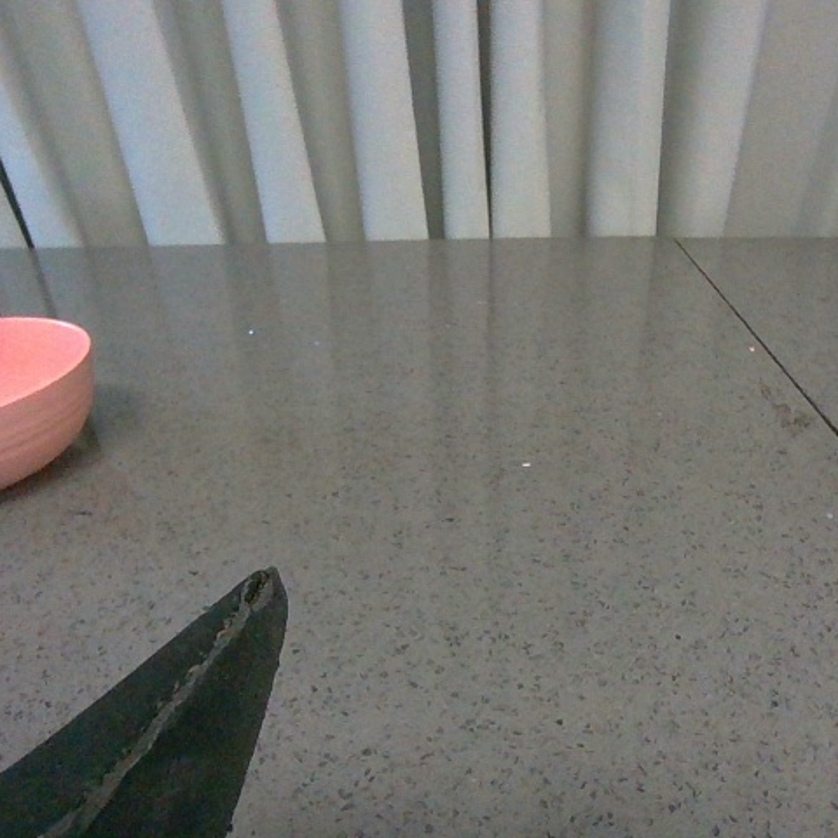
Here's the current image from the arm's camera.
Q1. Is the bowl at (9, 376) less than 0.18 metres away from the gripper tips or not?
a) No b) Yes
A1. a

